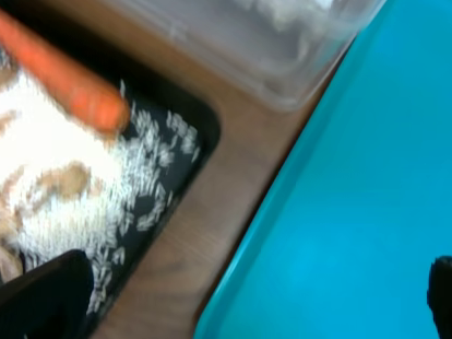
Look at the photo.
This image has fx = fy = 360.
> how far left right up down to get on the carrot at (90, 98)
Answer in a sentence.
For the TCP to aim directly at the carrot, the required in-plane correction is 0.108 metres left and 0.001 metres up.
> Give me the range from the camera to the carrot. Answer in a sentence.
Along the camera's viewing axis, the carrot is 0.222 metres out.
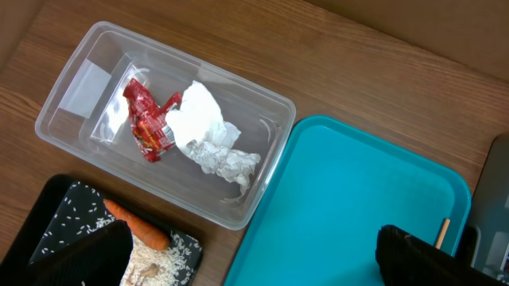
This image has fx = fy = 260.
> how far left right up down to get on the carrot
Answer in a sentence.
For the TCP to aim directly at the carrot, the required in-plane correction is 0.161 metres left and 0.230 metres down.
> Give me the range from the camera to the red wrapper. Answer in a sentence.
Along the camera's viewing axis, the red wrapper is 0.409 metres out.
